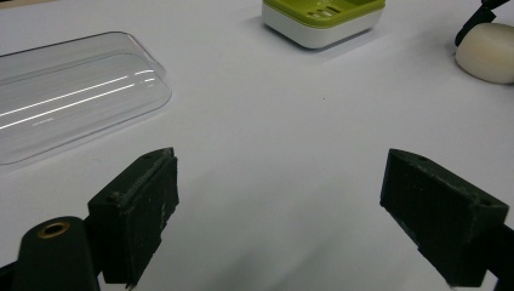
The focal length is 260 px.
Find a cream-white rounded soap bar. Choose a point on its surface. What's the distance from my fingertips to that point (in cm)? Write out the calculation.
Where the fingertips would meet: pixel (280, 160), depth ≈ 11.2 cm
Cream-white rounded soap bar: pixel (484, 57), depth ≈ 25.6 cm
Forward = object depth − fingertip depth = 25.6 − 11.2 = 14.4 cm
Right of the fingertips ≈ 21.4 cm
Down from the fingertips ≈ -9.3 cm
Straight-line distance = √(forward² + right² + down²) = √(14.4² + 21.4² + (-9.3)²) = 27.4 cm
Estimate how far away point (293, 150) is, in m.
0.188
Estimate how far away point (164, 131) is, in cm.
19.4
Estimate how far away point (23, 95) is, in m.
0.206
